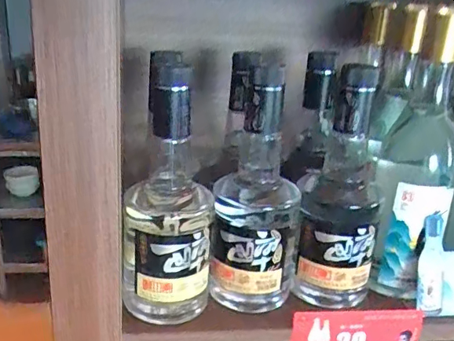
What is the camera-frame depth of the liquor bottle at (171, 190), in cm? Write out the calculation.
Opposite edges: (173, 52), (164, 325)
Physical size parallel to the image plane ≈ 24.0 cm
Apparent size = sqrt((173 - 164)^2 + (325 - 52)^2) = 273 px
Focal length ≈ 490 px
Depth = focal length * physical size / apparent size = 490 * 24.0 / 273 = 43.1 cm
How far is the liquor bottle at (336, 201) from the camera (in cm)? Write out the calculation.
Opposite edges: (353, 63), (332, 308)
Physical size parallel to the image plane ≈ 23.1 cm
Apparent size = sqrt((353 - 332)^2 + (308 - 63)^2) = 246 px
Depth = focal length * physical size / apparent size = 490 * 23.1 / 246 = 46.0 cm
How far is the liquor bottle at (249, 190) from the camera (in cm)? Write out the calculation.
Opposite edges: (262, 63), (252, 313)
Physical size parallel to the image plane ≈ 23.1 cm
Apparent size = sqrt((262 - 252)^2 + (313 - 63)^2) = 250 px
Depth = focal length * physical size / apparent size = 490 * 23.1 / 250 = 45.3 cm
